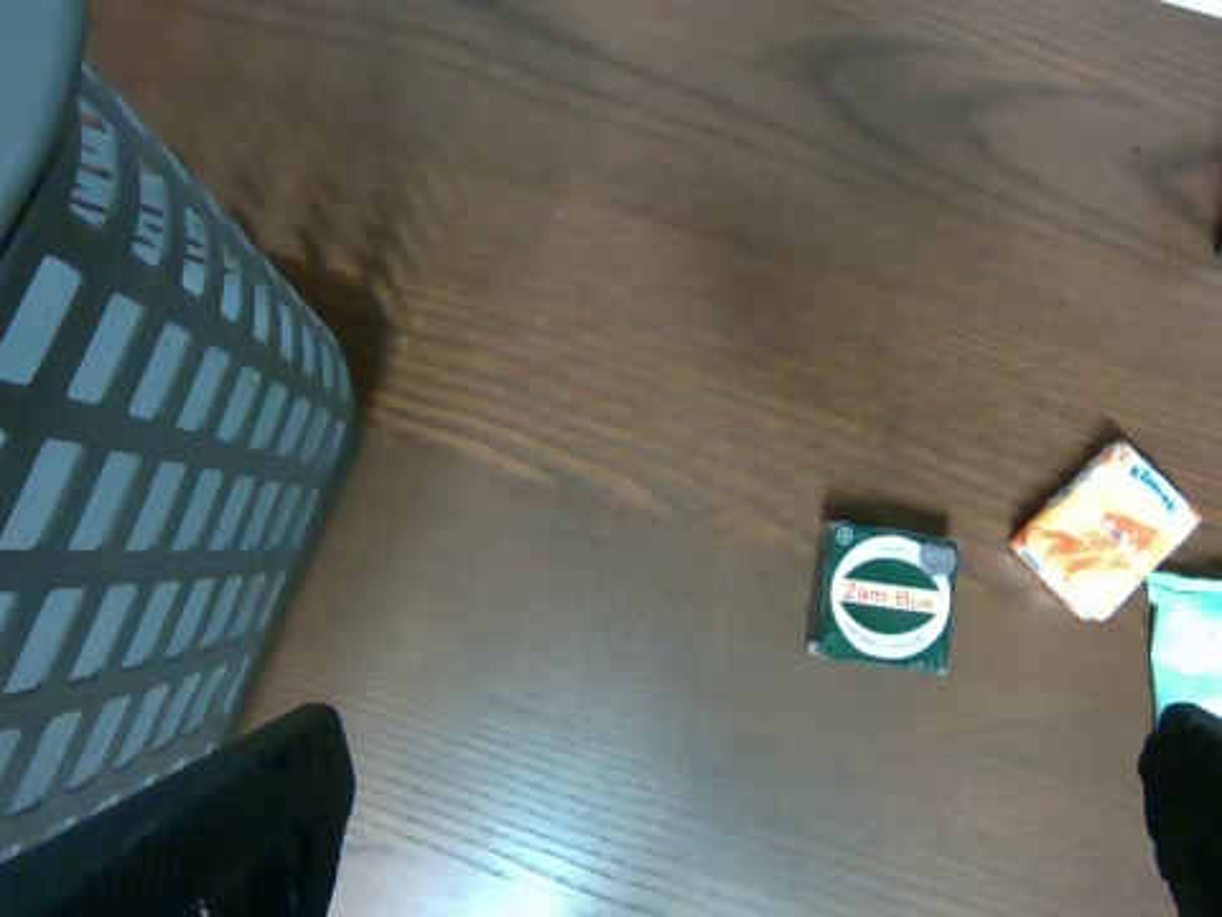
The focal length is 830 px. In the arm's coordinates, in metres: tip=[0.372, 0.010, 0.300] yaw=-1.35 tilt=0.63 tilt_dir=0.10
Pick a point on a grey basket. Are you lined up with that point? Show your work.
Grey basket: at (136, 398)
Going straight down, the gripper lands at: (680, 636)
Gap right in the picture ≈ -0.146 m
Gap up in the picture ≈ 0.068 m
Picture right, in the arm's axes = (cos(yaw), sin(yaw)) = (cos(-1.35), sin(-1.35)) = (0.219, -0.976)
Picture up, in the arm's axes = (-sin(yaw), cos(yaw)) = (0.976, 0.219)
Move = gap right * picture right + gap up * picture up = -0.146 * (0.219, -0.976) + 0.068 * (0.976, 0.219) = (0.034, 0.157) m
New position = tip + move = (0.372, 0.010) + (0.034, 0.157) = (0.406, 0.167) m
Distance to move = sqrt(0.034^2 + 0.157^2) = 0.161 m
Lined up (within 0.02 m)? 0.161 >= 0.02, so no
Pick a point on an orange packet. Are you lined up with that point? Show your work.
Orange packet: at (1116, 523)
Going straight down, the gripper lands at: (680, 636)
Gap right in the picture ≈ 0.203 m
Gap up in the picture ≈ 0.055 m
Picture right, in the arm's axes = (cos(yaw), sin(yaw)) = (cos(-1.35), sin(-1.35)) = (0.219, -0.976)
Picture up, in the arm's axes = (-sin(yaw), cos(yaw)) = (0.976, 0.219)
Move = gap right * picture right + gap up * picture up = 0.203 * (0.219, -0.976) + 0.055 * (0.976, 0.219) = (0.098, -0.186) m
New position = tip + move = (0.372, 0.010) + (0.098, -0.186) = (0.470, -0.176) m
Distance to move = sqrt(0.098^2 + (-0.186)^2) = 0.210 m
Lined up (within 0.02 m)? 0.210 >= 0.02, so no
